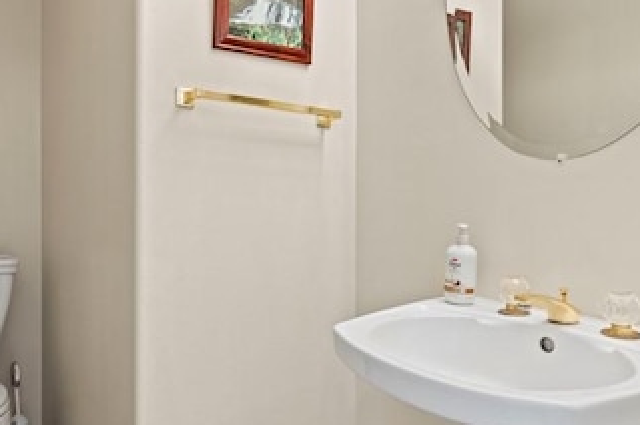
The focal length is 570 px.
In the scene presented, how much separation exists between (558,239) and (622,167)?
0.19 metres

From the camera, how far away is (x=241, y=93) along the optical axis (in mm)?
1525

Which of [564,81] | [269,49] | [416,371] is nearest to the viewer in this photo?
[416,371]

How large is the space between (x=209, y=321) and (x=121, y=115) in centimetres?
58

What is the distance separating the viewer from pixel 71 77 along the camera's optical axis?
6.23ft

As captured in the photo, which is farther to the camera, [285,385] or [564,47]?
[285,385]

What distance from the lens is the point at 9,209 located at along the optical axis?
2.26m

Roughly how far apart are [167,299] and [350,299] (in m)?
0.61

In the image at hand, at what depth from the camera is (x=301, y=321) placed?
1.66m

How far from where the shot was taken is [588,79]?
1.26 m

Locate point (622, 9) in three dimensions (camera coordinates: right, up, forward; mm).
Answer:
(579, 393, 1215)

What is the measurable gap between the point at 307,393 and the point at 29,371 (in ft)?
4.49

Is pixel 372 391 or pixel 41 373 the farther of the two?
pixel 41 373

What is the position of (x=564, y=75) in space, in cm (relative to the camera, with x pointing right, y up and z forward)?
(51, 29, 130)

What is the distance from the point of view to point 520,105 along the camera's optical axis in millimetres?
1371

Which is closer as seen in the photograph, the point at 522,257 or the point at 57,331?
the point at 522,257

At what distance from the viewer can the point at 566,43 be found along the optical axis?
1.31 meters

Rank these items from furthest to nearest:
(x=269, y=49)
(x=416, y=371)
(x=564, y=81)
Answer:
(x=269, y=49) > (x=564, y=81) > (x=416, y=371)

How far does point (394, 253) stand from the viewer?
166cm

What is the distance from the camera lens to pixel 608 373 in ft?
3.36

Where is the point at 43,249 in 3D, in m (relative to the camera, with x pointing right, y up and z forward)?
(-1.18, -0.16, 2.32)

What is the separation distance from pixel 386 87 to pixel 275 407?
0.96 meters

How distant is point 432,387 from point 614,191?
2.02ft
